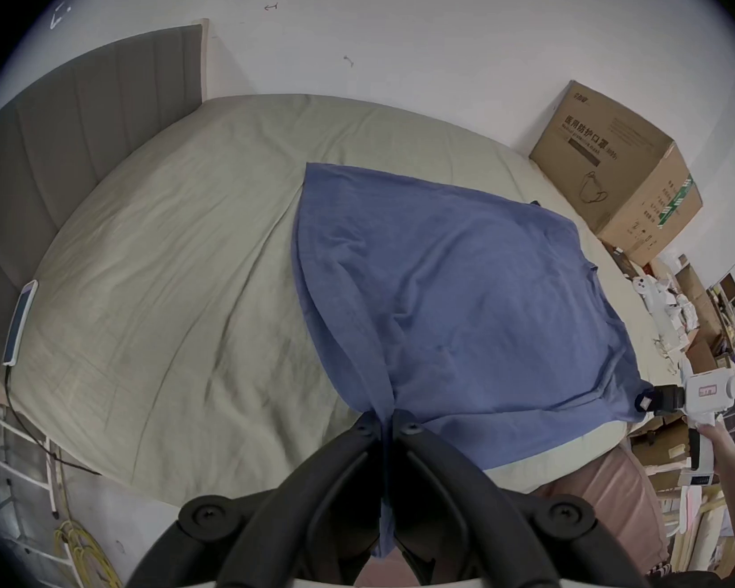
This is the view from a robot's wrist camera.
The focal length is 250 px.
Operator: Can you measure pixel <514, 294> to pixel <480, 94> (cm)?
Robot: 99.1 centimeters
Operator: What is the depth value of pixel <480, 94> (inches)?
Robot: 30.6 inches
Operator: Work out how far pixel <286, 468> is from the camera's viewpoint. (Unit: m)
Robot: 0.167 meters
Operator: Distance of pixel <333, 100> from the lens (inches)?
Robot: 30.3 inches
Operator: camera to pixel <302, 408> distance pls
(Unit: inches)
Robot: 7.9 inches
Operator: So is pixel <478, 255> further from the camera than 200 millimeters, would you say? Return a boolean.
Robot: True
